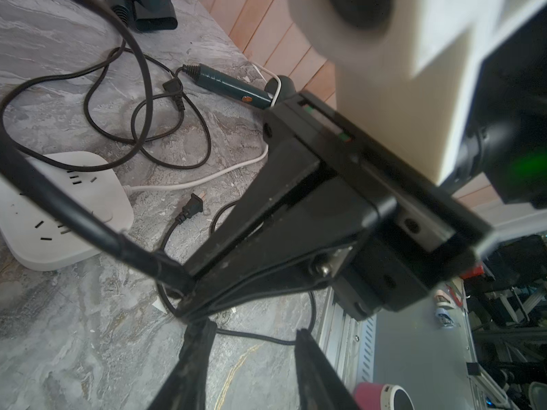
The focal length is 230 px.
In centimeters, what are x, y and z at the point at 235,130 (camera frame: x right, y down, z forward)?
(-7.6, -13.4, 44.0)

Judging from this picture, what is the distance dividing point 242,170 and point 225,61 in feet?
0.899

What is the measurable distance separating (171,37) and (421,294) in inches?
21.22

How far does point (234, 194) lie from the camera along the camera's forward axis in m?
0.372

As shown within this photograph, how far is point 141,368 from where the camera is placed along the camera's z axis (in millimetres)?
206

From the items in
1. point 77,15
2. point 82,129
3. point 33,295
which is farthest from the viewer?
point 77,15

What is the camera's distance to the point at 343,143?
98mm

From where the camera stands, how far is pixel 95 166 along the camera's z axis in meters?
0.221

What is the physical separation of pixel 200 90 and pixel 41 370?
41.8cm

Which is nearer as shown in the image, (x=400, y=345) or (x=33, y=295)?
(x=33, y=295)

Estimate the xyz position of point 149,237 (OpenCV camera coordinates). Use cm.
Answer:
(-14.7, 3.7, 25.8)

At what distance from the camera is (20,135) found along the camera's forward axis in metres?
0.215

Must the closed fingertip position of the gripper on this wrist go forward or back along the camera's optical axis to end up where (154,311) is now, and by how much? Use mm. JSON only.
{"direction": "forward", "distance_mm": 138}

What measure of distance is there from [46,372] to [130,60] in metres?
0.388

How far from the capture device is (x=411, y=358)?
19.63 inches

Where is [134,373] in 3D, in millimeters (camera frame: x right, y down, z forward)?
(-130, 148, 201)

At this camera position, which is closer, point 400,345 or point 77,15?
point 77,15

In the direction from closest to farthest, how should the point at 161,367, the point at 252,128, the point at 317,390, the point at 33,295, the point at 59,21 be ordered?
the point at 317,390
the point at 33,295
the point at 161,367
the point at 59,21
the point at 252,128

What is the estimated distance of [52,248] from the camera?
17.5 cm

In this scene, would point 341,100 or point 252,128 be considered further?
point 252,128

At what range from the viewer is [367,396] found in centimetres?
35.3

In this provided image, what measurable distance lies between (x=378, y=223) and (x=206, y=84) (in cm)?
42.6

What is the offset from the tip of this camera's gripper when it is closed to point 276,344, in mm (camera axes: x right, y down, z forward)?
(12, 125, 217)

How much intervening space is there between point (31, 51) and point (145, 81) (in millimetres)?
129

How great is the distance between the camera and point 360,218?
8.2 cm

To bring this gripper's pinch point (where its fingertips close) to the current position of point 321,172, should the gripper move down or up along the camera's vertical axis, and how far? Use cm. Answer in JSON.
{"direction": "up", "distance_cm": 6.5}

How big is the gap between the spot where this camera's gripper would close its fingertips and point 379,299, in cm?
6.2
